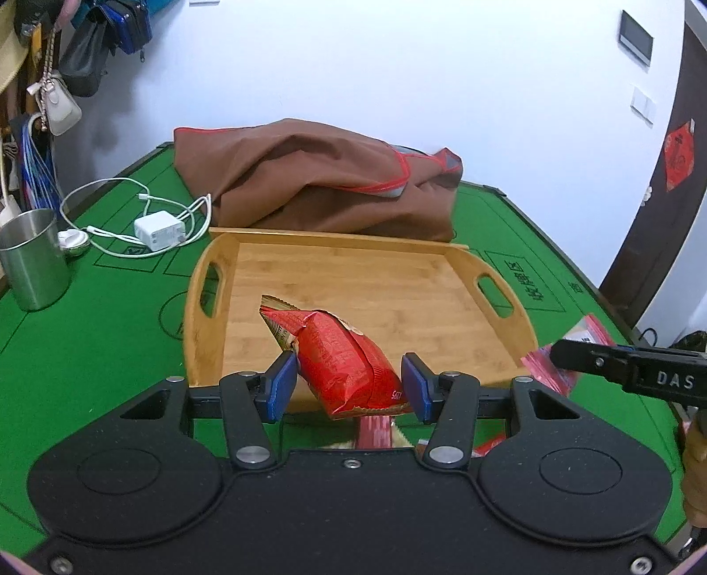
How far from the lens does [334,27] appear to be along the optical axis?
2.105ft

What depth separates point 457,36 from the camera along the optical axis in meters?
0.661

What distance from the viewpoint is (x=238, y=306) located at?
1.039ft

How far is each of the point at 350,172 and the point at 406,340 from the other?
0.796ft

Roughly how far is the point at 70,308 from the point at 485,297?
50.1cm

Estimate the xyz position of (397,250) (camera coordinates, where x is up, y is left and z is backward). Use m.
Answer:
(0.041, -0.064, -0.462)

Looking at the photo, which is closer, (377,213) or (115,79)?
(377,213)

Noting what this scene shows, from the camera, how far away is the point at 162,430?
0.061 meters

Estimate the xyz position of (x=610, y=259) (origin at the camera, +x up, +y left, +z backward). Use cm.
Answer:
(8.9, -114.7, -112.9)

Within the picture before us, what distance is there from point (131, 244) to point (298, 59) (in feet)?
2.004

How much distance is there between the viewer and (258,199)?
1.294 ft

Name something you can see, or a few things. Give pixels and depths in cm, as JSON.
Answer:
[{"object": "red snack bag", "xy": [343, 363], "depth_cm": 13.9}]

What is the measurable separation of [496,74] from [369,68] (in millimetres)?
360

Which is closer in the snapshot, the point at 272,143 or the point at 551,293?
the point at 272,143

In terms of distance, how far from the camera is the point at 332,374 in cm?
13.7

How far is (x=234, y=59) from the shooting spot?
663mm

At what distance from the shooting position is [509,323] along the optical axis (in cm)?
35.1

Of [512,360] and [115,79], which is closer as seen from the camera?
[512,360]
